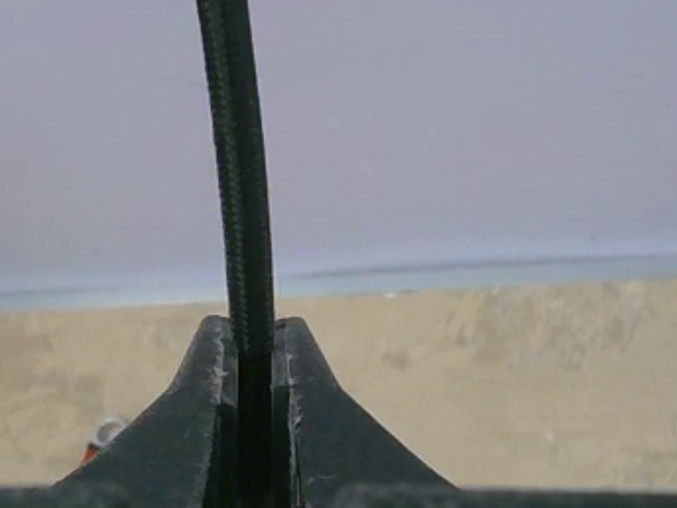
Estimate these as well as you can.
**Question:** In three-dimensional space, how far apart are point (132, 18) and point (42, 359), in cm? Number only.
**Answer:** 34.4

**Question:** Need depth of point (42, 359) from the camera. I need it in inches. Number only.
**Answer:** 30.6

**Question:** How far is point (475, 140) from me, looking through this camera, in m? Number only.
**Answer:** 0.679

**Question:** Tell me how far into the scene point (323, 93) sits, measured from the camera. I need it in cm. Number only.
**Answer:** 65.0

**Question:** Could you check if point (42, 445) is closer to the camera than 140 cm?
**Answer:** Yep.

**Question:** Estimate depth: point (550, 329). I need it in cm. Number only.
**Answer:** 72.1

